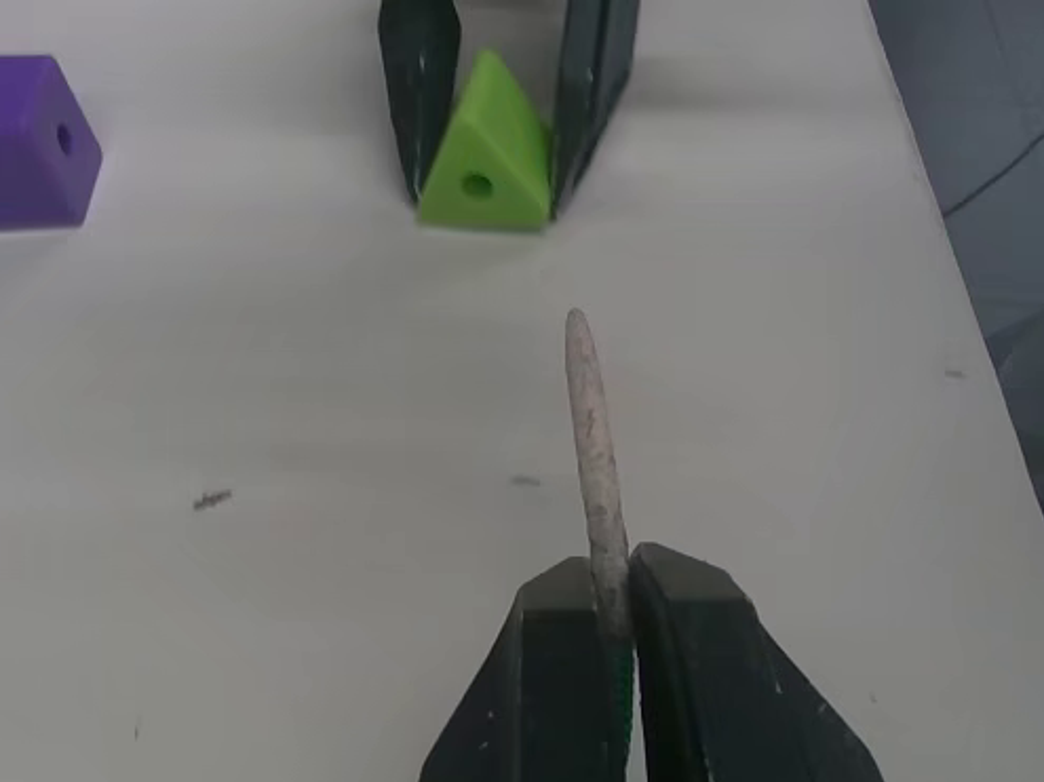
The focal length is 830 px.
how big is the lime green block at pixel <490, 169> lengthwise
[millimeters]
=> 39 mm
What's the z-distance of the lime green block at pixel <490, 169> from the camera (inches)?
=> 7.1 in
